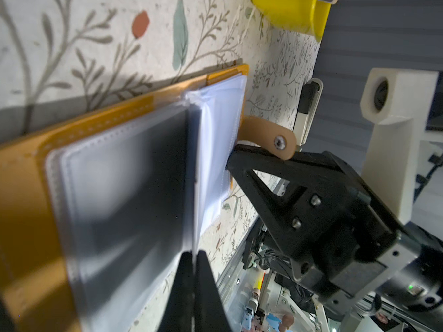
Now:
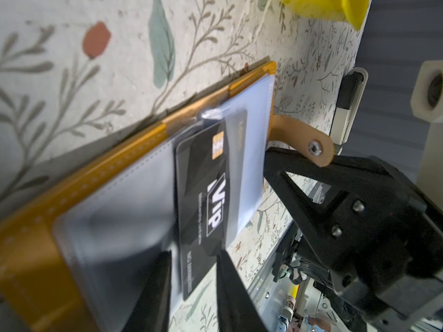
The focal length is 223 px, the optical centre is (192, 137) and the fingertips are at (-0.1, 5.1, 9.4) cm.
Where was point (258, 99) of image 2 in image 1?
[231, 95]
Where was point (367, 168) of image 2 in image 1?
[323, 164]
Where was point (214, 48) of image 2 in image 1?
[213, 44]
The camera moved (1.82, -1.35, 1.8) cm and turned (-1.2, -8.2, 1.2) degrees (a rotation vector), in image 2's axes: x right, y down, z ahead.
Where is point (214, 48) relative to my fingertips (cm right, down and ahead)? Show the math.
Match in image 1: (213, 44)
Lens distortion: small
Without the rotation = (213, 44) rotated by (1.2, 8.2, -1.2) degrees = (244, 35)
Shift in x = 244 - 214 = 30 px
Pixels from centre = 244 - 192 = 52 px
Depth = (focal length * move right - pixels from centre * move ahead) / shift = (223 * 1.82 - 52 * 1.8) / 30 = (405.86 - 93.6) / 30 = 312.26 / 30 = 10.4 cm
Right of the camera ~ 1.0 cm
Down from the camera ~ -3.9 cm
Offset = (right, down, depth) - fingertips = (1.0, -3.9, 10.4) - (-0.1, 5.1, 9.4) = (1.1, -9.0, 1.0) cm
Would the fingertips close on that exact spot? no
